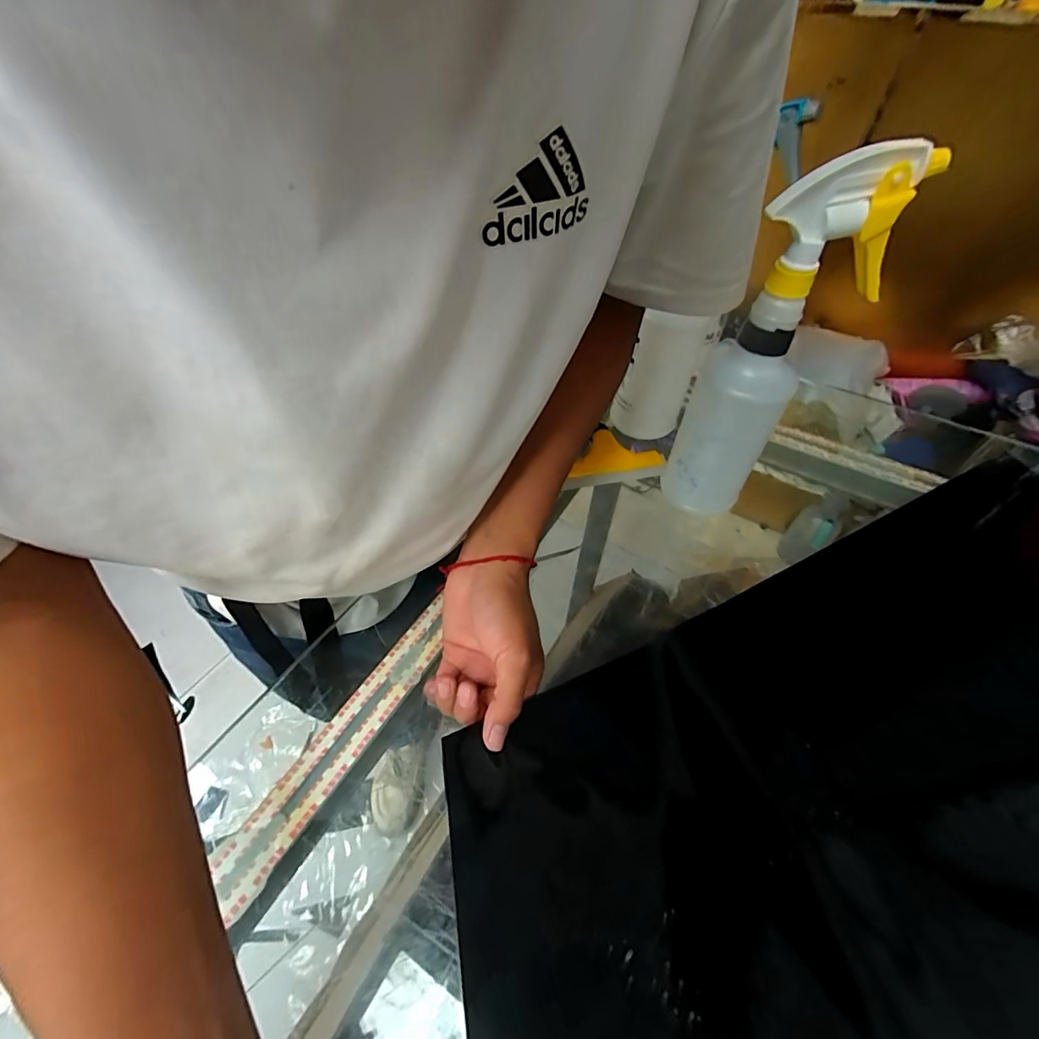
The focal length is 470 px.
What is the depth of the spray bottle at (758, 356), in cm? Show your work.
Edge pixels: (881, 142), (686, 513)
Actual size ≈ 37.6 cm
Size in pixels = √((881 - 686)² + (513 - 142)²) = 419 px
Distance from the camera = focal length × actual size / size in pixels = 470 × 37.6 / 419 = 42.2 cm
